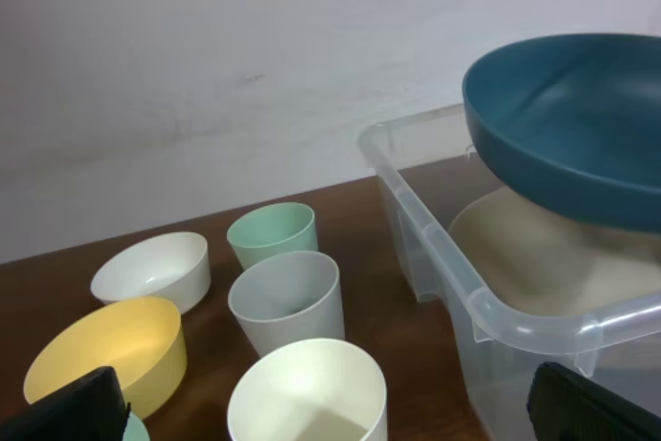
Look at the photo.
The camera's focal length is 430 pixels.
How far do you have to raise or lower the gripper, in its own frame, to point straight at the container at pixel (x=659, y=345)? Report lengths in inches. 1.4 inches down
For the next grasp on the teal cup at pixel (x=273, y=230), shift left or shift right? left
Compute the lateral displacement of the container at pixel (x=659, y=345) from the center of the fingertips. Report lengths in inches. 4.9 inches right
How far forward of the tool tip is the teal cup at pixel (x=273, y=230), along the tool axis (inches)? approx. 11.4 inches
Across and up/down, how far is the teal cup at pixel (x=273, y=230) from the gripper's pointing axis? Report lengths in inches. 2.2 inches left; 3.8 inches down
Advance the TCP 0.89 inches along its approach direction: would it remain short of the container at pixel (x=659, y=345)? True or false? true
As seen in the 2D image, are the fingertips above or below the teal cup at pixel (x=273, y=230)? below
